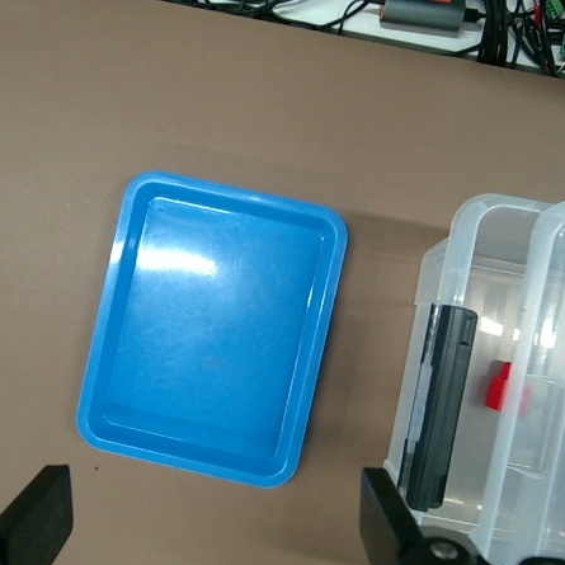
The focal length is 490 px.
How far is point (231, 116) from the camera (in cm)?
59.3
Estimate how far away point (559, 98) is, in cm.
58.3
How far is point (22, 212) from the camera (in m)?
0.601
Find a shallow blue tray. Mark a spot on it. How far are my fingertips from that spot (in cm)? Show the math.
Where the fingertips would meet: at (215, 496), depth: about 16.4 cm
Shallow blue tray: at (109, 382), depth: about 59.7 cm
Forward = object depth - fingertip depth = 59.7 - 16.4 = 43.3 cm
Right of the fingertips: about -15.5 cm
Down from the fingertips: about 2.6 cm
Distance = sqrt(forward^2 + right^2 + down^2) = sqrt(43.3^2 + (-15.5)^2 + 2.6^2) = 46.1 cm
